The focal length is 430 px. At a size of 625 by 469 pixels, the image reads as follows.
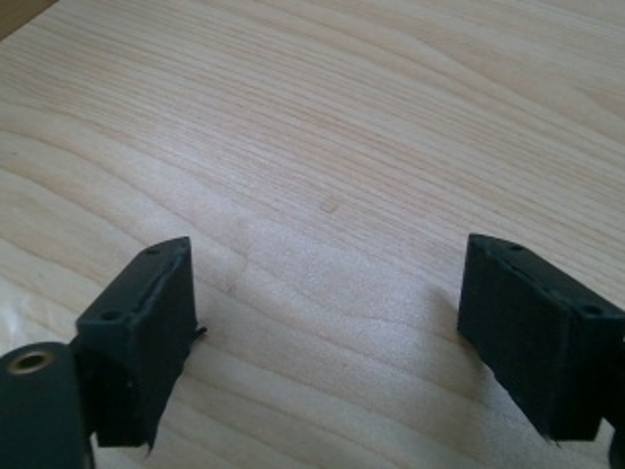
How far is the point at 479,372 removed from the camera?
10.1 cm

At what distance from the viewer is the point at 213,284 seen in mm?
110

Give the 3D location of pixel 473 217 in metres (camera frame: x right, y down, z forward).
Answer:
(0.046, -0.005, 0.123)

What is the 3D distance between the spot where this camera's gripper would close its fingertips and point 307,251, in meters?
0.006

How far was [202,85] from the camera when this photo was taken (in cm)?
14.7

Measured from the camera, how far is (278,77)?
0.493 ft

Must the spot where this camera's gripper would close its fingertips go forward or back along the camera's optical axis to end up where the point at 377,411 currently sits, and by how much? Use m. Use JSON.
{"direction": "back", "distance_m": 0.017}

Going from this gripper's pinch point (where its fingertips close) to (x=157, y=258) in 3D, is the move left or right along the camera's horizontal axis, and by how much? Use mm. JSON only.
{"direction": "left", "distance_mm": 33}

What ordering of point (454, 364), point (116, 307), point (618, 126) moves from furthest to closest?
point (618, 126)
point (454, 364)
point (116, 307)

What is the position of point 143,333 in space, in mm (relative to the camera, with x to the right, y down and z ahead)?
(-25, 15, 62)

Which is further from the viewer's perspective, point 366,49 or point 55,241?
point 366,49

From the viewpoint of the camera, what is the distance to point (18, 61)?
151 mm

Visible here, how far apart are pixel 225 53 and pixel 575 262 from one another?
13.3cm

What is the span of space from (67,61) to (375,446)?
0.162 m

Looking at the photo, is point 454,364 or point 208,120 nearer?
point 454,364

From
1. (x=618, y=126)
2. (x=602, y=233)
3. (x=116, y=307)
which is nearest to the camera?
(x=116, y=307)

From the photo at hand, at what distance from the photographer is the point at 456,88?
0.150 metres

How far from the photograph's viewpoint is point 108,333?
59 millimetres

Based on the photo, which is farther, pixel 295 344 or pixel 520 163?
pixel 520 163

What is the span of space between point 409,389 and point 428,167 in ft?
0.220

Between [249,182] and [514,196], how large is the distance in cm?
7.8

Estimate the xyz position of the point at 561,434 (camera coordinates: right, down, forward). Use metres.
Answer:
(0.038, 0.031, 0.067)

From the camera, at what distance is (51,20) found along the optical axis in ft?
0.536

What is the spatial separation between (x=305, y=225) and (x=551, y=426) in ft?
0.240

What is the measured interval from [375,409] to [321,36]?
13.4 cm

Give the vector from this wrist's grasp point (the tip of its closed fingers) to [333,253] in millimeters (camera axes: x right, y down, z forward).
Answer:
(2, -1, 3)

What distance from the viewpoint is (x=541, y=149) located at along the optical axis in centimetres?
13.7
